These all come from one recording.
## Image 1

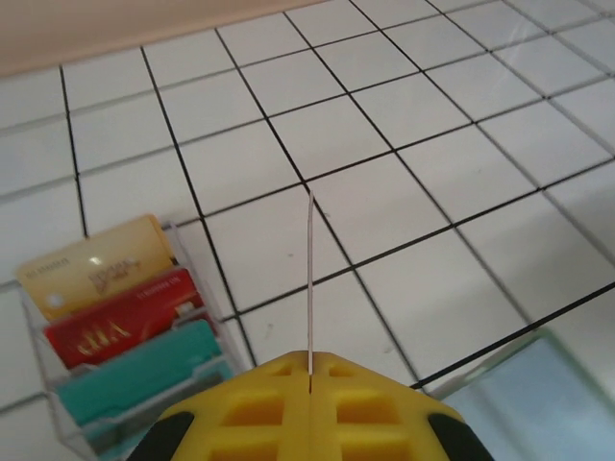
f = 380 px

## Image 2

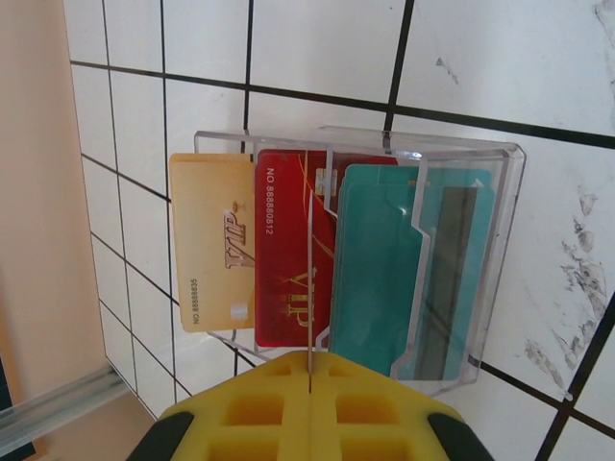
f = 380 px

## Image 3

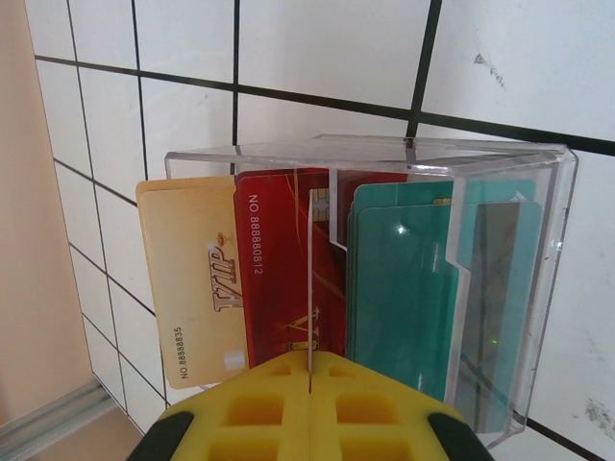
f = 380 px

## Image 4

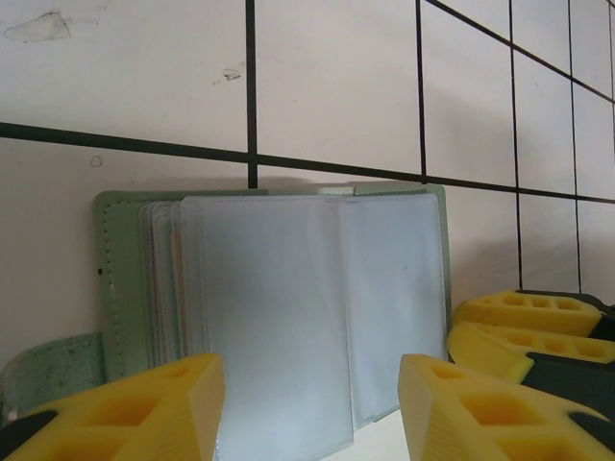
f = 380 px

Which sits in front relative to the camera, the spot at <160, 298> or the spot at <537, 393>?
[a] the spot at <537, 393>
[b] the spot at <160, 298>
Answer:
[a]
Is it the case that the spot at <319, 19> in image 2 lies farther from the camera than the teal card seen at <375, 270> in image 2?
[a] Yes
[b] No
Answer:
[a]
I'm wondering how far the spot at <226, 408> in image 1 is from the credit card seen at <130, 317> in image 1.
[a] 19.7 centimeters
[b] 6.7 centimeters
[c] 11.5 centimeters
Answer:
[a]
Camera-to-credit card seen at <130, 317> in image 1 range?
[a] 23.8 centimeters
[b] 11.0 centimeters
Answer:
[a]
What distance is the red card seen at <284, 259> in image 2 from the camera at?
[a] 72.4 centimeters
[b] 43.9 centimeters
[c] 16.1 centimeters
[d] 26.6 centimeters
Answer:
[c]
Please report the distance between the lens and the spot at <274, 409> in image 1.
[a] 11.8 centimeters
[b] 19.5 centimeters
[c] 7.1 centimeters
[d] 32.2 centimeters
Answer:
[c]
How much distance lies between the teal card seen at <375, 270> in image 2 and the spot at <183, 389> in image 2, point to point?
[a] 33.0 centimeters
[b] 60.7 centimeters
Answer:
[a]
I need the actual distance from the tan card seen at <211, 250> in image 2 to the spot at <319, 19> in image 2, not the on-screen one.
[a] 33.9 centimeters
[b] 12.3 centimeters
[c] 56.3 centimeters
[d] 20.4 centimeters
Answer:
[b]
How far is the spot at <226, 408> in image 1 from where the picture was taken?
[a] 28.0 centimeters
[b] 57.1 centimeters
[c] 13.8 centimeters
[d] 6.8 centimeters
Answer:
[d]
